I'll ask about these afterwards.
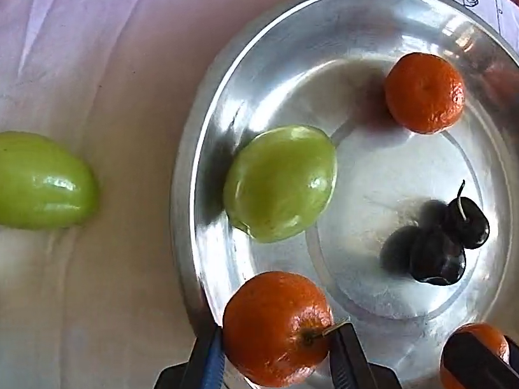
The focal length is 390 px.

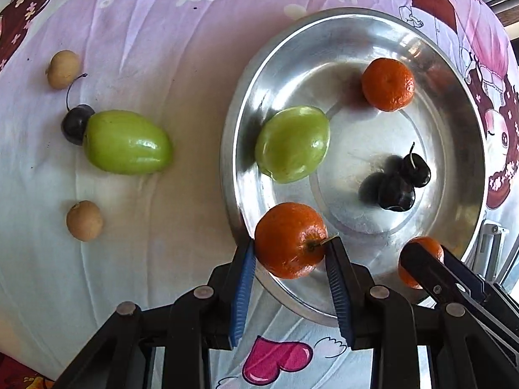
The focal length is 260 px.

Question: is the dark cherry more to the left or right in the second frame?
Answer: Right

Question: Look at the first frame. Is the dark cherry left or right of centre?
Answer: Right

